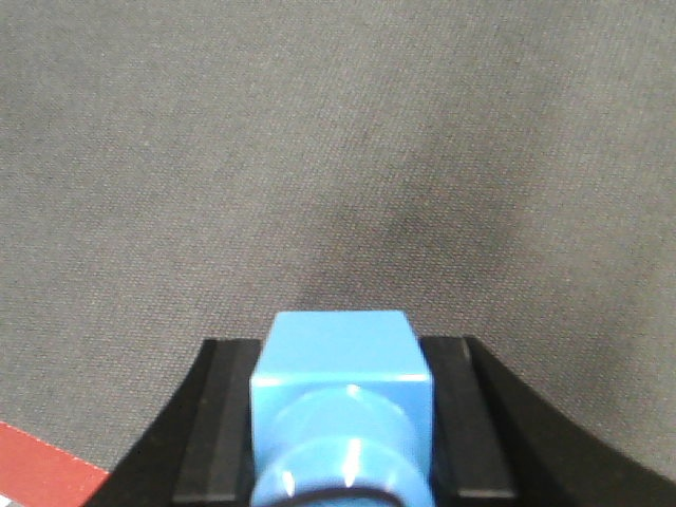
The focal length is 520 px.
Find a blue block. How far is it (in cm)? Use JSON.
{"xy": [343, 385], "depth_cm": 8.8}
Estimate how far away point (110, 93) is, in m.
0.259
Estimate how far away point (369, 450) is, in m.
0.075
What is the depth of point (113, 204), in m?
0.249
